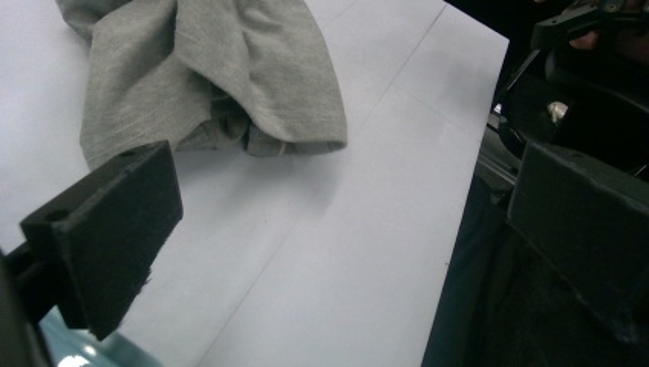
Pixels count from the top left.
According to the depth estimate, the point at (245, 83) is seven inches from the camera.
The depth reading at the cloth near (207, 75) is six inches.
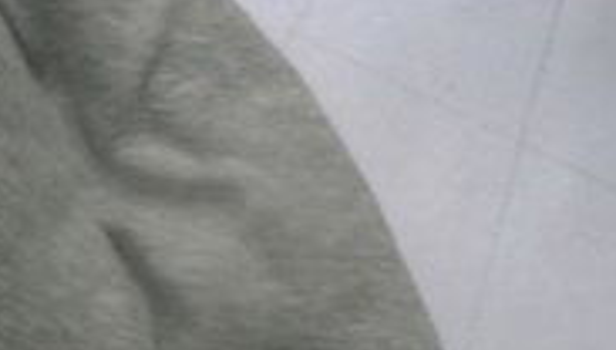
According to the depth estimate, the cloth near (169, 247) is six inches from the camera.
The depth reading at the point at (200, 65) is six inches.
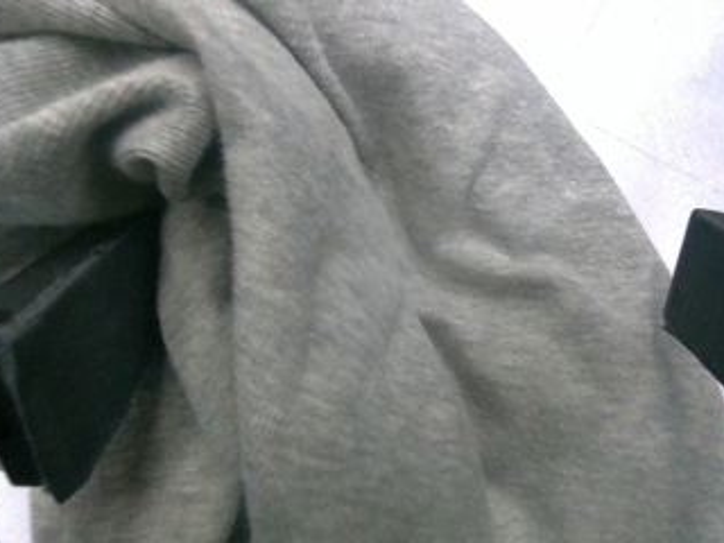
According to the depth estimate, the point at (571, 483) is four inches from the camera.
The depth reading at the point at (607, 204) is four inches.
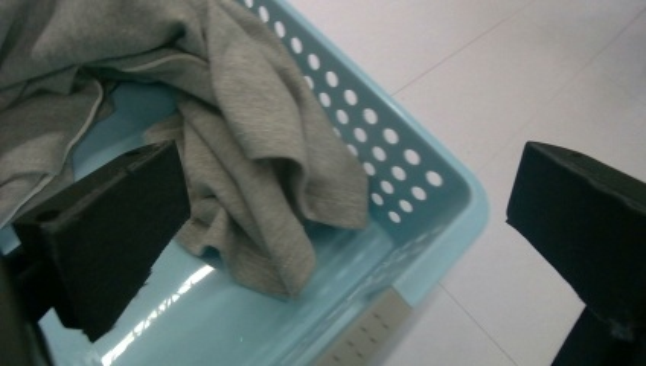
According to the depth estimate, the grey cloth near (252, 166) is six inches from the camera.
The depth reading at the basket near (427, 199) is seven inches.
